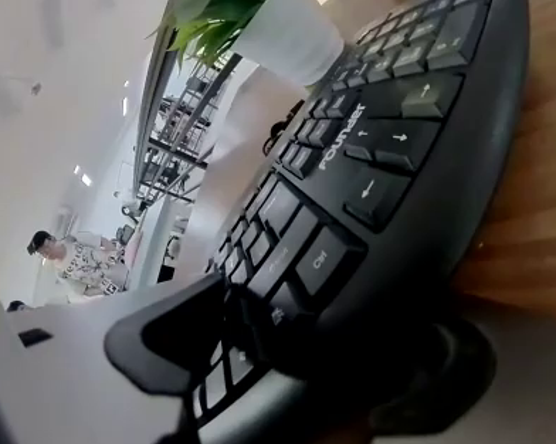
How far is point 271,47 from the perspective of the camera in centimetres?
17.0

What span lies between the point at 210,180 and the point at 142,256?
28.00 inches

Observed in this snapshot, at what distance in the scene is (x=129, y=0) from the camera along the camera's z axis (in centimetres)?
223.2

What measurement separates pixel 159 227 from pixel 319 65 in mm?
896

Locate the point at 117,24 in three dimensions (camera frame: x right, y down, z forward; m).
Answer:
(-3.154, -3.486, 2.400)

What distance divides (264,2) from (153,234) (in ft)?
3.02

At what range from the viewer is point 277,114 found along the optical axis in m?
0.26

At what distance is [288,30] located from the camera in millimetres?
152

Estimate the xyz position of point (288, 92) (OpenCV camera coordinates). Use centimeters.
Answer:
(1.4, -17.1, 25.2)

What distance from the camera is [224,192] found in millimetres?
324

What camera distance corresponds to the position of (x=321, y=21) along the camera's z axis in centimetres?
15.5

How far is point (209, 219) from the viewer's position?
0.35 metres

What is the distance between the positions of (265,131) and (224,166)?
12.8 cm

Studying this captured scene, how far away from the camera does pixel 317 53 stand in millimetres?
179

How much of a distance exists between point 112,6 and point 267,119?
5001 millimetres

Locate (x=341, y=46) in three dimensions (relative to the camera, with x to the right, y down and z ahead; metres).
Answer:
(0.072, -0.194, 0.183)

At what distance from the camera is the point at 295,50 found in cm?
17.4
